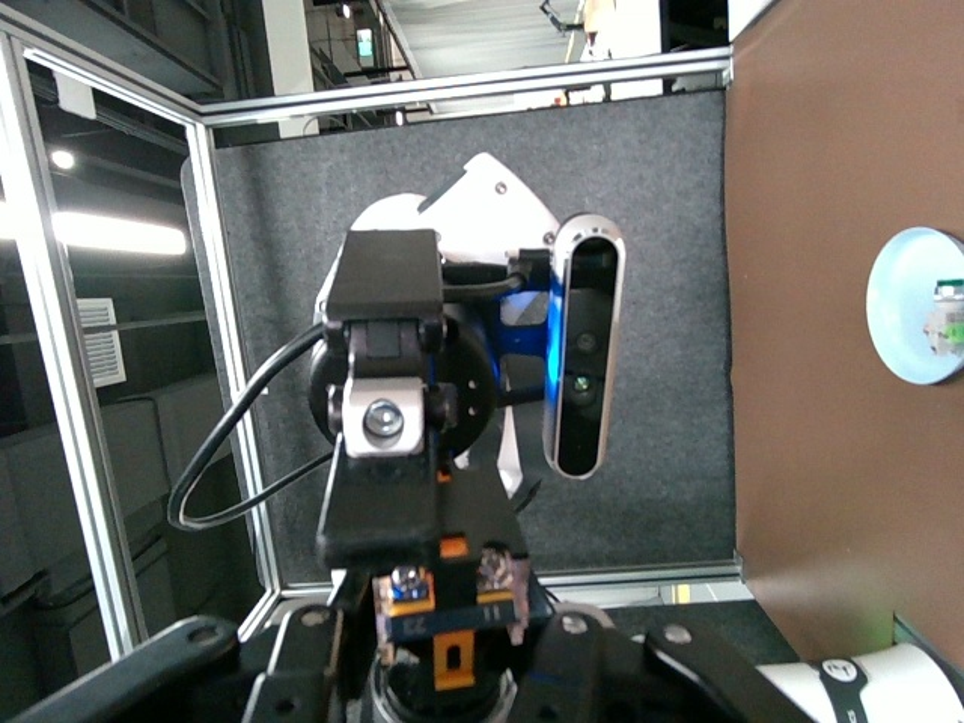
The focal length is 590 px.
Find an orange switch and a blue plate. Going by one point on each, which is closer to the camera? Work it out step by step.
Orange switch: pixel (451, 627), depth ≈ 10.3 cm
Blue plate: pixel (912, 311), depth ≈ 69.8 cm
Comparison: 10.3 < 69.8
Closer to the camera: orange switch
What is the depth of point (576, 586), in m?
1.46
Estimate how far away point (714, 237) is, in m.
1.33
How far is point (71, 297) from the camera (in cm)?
85.4
